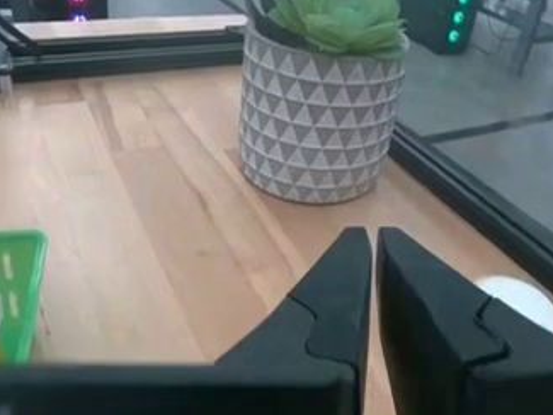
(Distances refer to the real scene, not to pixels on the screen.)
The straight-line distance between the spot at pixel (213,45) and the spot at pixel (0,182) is 13in.
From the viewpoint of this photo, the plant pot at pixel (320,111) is 16in away.
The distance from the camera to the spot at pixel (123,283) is 14in.
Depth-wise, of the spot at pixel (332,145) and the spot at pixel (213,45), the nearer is the spot at pixel (332,145).
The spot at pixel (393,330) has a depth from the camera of 4in.
